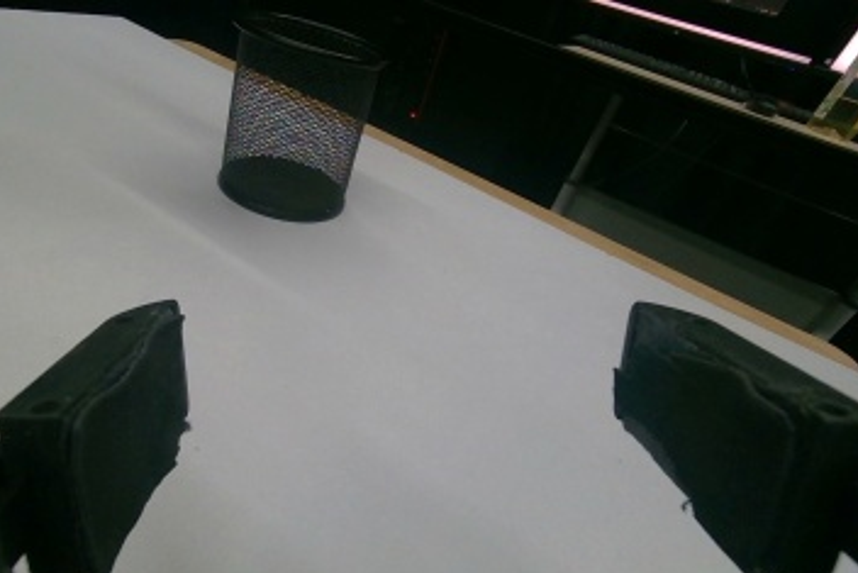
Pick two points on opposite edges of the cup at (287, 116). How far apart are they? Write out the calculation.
Real span: about 7.6 cm
Endpoints: (231, 100), (360, 138)
Apparent span = sqrt((360 - 231)^2 + (138 - 100)^2) = 134 px
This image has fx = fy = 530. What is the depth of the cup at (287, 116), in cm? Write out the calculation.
Depth = focal length * real span / apparent span = 530 * 7.6 / 134 = 30.1 cm
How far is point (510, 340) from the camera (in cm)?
27.6
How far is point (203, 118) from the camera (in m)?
0.427
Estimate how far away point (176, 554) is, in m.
0.144
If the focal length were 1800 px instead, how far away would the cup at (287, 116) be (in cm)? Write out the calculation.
Depth = focal length * real span / apparent span = 1800 * 7.6 / 134 = 102.1 cm
